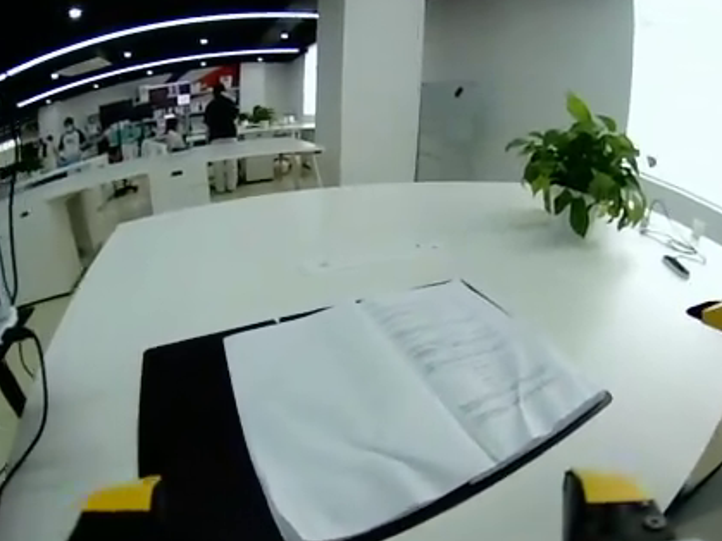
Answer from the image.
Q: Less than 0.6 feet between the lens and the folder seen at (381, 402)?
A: No
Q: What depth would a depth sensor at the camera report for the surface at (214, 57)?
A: It's 18.9 feet away.
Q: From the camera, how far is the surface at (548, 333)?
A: Approximately 1.5 feet.
